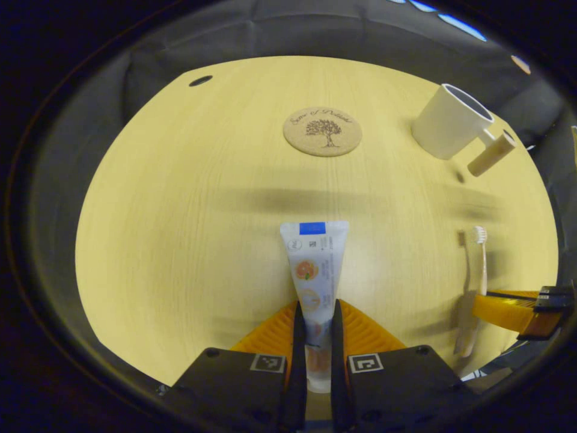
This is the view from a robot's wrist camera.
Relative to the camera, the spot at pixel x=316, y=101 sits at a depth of 24.8 centimeters.
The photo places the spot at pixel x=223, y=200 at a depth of 18.9 centimeters.
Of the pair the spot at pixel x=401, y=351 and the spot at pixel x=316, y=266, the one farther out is the spot at pixel x=316, y=266.
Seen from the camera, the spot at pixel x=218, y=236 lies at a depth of 17.6 centimeters.
